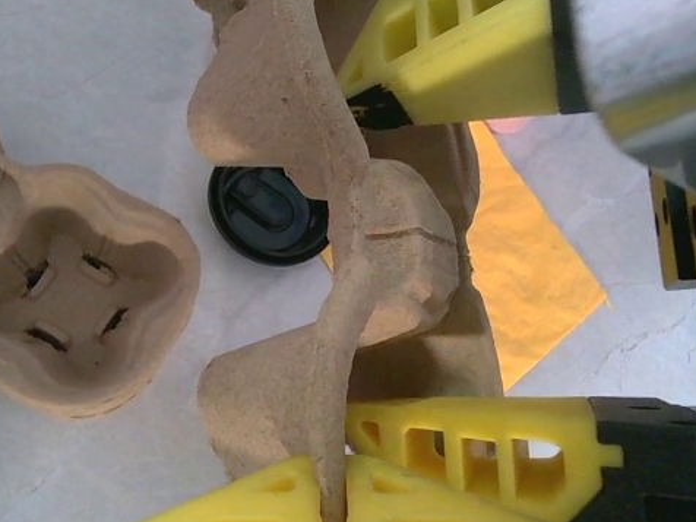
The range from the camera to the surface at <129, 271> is 29.9 cm.
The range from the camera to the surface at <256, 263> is 37.8 cm.
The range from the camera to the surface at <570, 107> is 15.3 cm.
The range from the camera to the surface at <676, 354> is 49.3 cm.
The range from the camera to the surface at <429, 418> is 11.6 cm.
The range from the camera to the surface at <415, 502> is 7.3 cm.
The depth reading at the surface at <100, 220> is 27.7 cm.
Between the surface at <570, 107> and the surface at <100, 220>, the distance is 21.9 cm.
